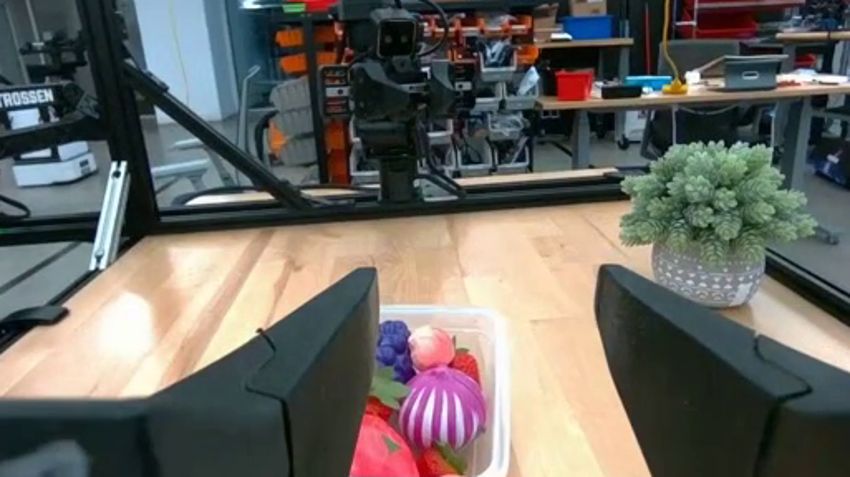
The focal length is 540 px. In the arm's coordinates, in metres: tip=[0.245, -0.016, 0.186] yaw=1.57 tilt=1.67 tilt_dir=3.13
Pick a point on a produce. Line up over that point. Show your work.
Produce: at (431, 403)
Where the gripper would land: below the picture
Gap right in the picture ≈ -0.020 m
Gap up in the picture ≈ 0.168 m
Picture right, in the arm's axes = (cos(yaw), sin(yaw)) = (cos(1.57), sin(1.57)) = (0.001, 1.000)
Picture up, in the arm's axes = (-sin(yaw), cos(yaw)) = (-1.000, 0.001)
Move = gap right × picture right + gap up × picture up = -0.020 × (0.001, 1.000) + 0.168 × (-1.000, 0.001) = (-0.168, -0.020) m
Goal = tip + move = (0.245, -0.016) + (-0.168, -0.020) = (0.077, -0.036) m
Length of the move = √((-0.168)² + (-0.020)²) = 0.169 m
Lined up before the move (within 0.02 m)? 0.169 ≥ 0.02, so no
